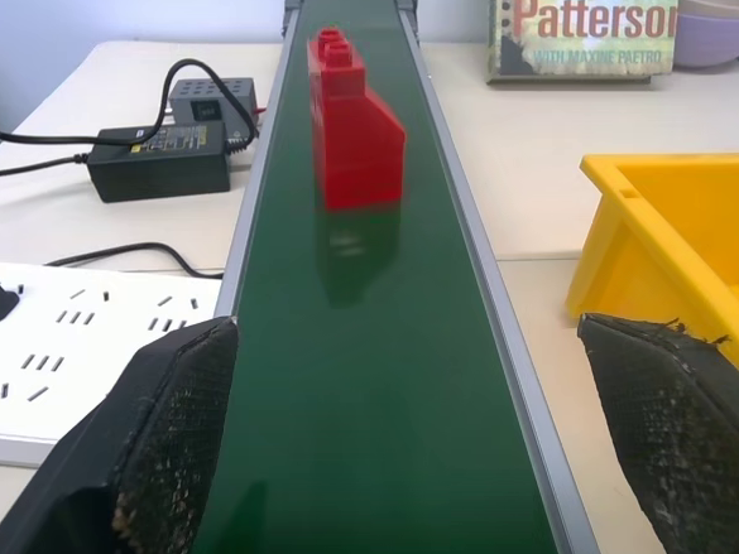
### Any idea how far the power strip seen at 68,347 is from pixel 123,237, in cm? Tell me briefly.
It's about 12.6 cm.

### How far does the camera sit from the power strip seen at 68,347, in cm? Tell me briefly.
Depth: 21.1 cm.

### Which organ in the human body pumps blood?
The heart

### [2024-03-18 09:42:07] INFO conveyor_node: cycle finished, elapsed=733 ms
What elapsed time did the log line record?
733 ms

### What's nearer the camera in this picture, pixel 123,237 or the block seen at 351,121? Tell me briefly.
The block seen at 351,121, I think.

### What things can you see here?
Red block, green belt, power strip, black adapter, cables, yellow bin, book, gripper fingers

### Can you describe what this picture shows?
A red block sits on a green conveyor belt between two dark gripper fingers, with a power strip and adapter on the left and a yellow bin and a book on the right.

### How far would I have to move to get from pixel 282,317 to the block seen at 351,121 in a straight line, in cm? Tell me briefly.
Looks like 8.4 cm.

